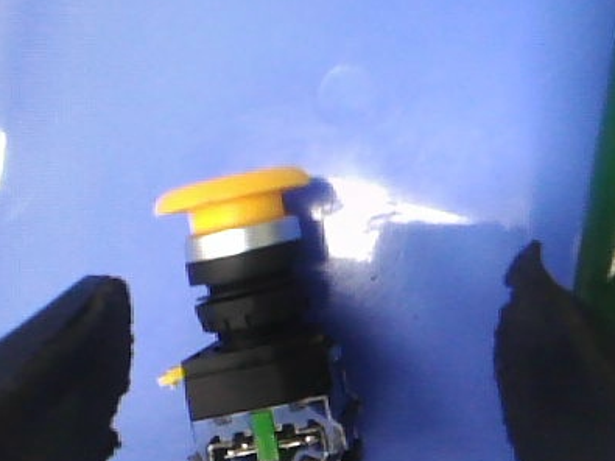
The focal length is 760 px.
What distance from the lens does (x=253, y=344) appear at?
0.607 feet

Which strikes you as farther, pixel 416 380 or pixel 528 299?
pixel 416 380

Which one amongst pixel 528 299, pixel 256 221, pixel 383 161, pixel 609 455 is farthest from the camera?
pixel 383 161

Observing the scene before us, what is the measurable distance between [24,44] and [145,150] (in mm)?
50

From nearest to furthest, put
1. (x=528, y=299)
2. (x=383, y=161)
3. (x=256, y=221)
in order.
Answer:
(x=528, y=299)
(x=256, y=221)
(x=383, y=161)

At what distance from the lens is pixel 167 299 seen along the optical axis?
21.5 cm

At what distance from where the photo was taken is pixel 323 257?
0.207 m

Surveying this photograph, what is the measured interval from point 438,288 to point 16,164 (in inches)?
4.93

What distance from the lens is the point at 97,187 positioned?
0.219 metres

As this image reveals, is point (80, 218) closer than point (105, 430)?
No

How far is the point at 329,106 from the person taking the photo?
20.7cm

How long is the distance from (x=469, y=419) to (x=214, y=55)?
11.9 cm

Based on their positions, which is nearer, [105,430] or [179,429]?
[105,430]

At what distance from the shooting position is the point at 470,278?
0.198 m

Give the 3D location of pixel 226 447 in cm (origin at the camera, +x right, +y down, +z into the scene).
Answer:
(-1.9, 5.1, 18.7)

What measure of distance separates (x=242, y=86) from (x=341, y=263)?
5.7 cm

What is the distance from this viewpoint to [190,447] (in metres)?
0.216

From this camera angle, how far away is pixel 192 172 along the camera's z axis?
214mm

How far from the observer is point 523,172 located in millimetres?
195

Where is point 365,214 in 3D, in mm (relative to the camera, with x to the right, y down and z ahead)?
(15, -4, 204)

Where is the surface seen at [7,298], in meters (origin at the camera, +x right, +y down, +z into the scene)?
(-0.085, 0.019, 0.223)

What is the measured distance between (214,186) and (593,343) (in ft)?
0.341

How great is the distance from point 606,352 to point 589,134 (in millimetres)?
112
